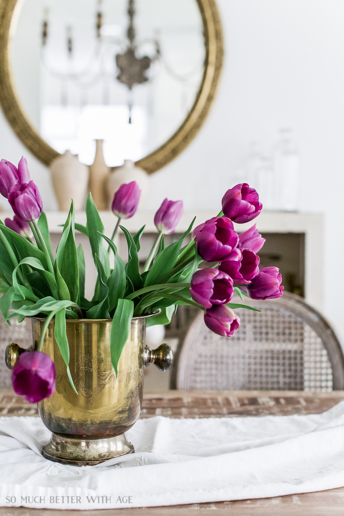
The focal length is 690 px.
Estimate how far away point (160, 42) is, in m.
2.67
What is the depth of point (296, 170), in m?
2.61
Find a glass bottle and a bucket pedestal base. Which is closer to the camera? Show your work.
Glass bottle: at (287, 172), depth ≈ 260.1 cm
Bucket pedestal base: at (85, 450), depth ≈ 102.6 cm
Comparison: 102.6 < 260.1
Closer: bucket pedestal base
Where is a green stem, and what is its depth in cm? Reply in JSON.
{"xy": [157, 288], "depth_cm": 97.7}
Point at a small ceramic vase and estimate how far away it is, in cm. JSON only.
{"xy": [99, 178], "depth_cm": 245.8}
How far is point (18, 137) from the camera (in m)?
2.69
